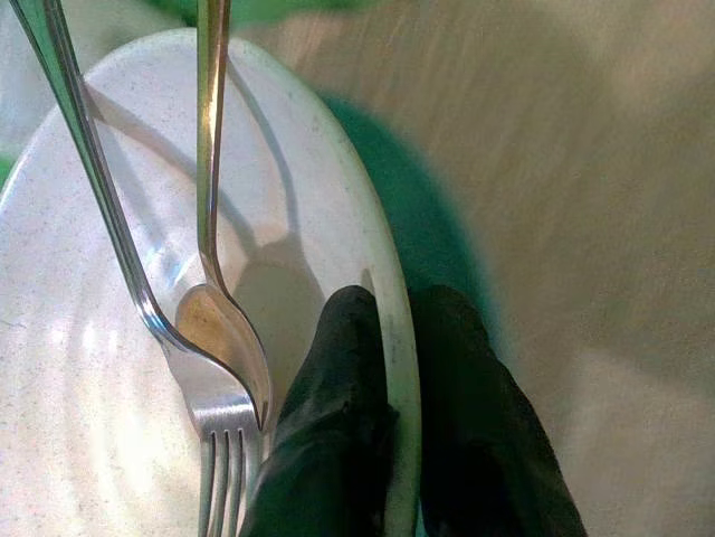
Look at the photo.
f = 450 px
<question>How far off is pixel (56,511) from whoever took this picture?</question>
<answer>15 centimeters</answer>
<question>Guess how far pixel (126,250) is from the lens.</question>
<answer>15 centimeters</answer>
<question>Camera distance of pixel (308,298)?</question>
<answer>13 centimeters</answer>
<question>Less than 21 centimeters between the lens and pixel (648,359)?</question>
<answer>yep</answer>
